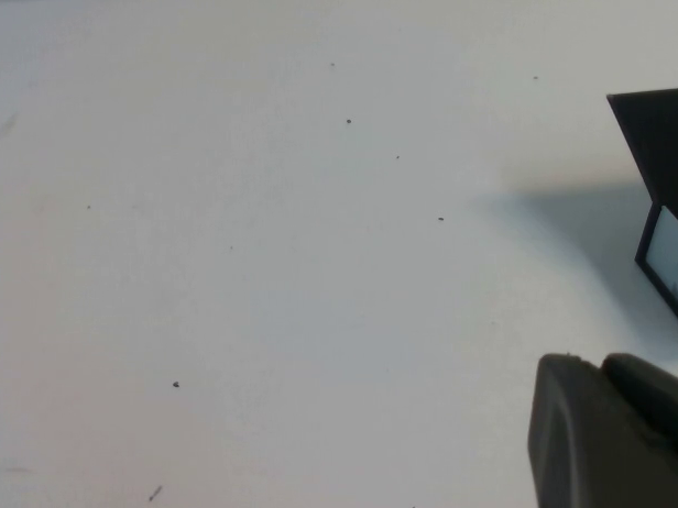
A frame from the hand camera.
Under 20 in from the camera, point <582, 330>?
A) Yes B) No
-> A)
Along the viewing direction, how far away is point <137, 446>?
A) 6.2 in B) 11.5 in
-> B)
distance from camera to point <338, 220>?
A) 32.6 in B) 15.4 in C) 10.6 in D) 22.4 in
-> B)
Which would the camera see as farther away: point <18, 151> or point <670, 418>?
A) point <18, 151> B) point <670, 418>
-> A)
Figure out the depth difference between point <428, 317> and the closer point <427, 422>
A) 4.9 in B) 1.7 in C) 3.5 in D) 2.5 in
-> B)
